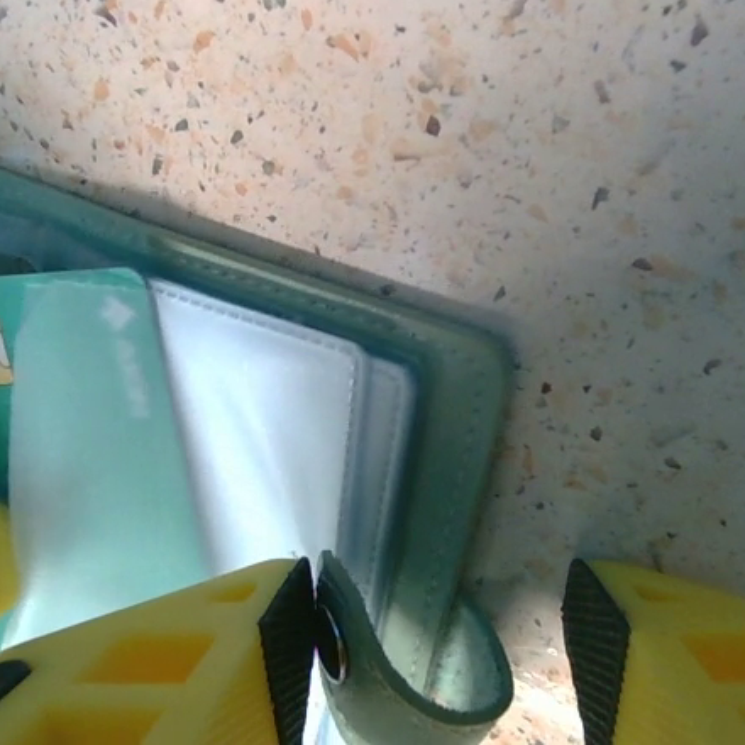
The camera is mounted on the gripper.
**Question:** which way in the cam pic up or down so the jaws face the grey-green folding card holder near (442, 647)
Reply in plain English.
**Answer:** Down from the camera's view.

